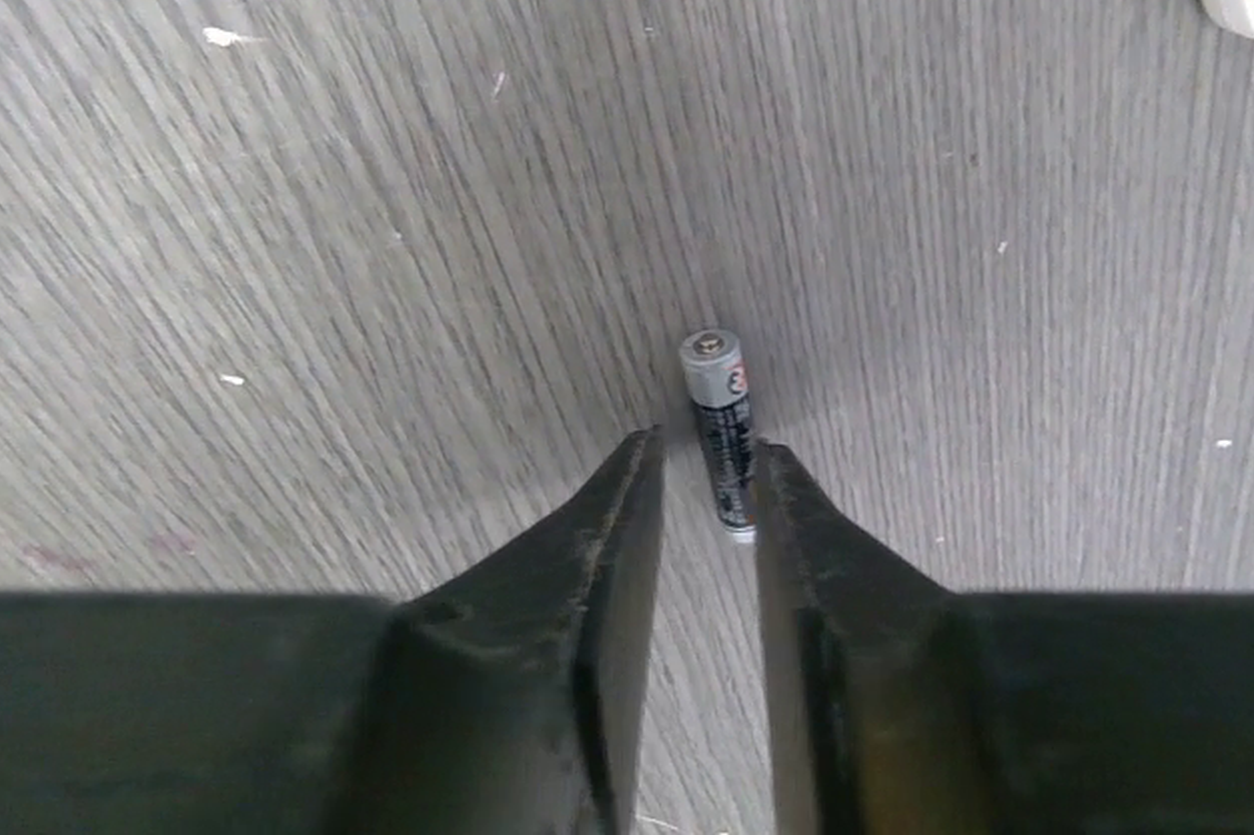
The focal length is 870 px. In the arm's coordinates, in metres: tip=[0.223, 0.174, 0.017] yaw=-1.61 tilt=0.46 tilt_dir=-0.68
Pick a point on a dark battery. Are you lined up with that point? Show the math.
Dark battery: at (714, 365)
Spot straight below the gripper: (697, 439)
Gap right in the image: about 0.003 m
Gap up in the image: about 0.015 m
Image right, in the arm's axes = (cos(yaw), sin(yaw)) = (cos(-1.61), sin(-1.61)) = (-0.039, -0.999)
Image up, in the arm's axes = (-sin(yaw), cos(yaw)) = (0.999, -0.039)
Move = gap right * image right + gap up * image up = 0.003 * (-0.039, -0.999) + 0.015 * (0.999, -0.039) = (0.015, -0.004) m
New position = tip + move = (0.223, 0.174) + (0.015, -0.004) = (0.238, 0.170) m
Distance to move = sqrt(0.015^2 + (-0.004)^2) = 0.016 m
Lined up (within 0.02 m)? 0.016 < 0.02, so yes
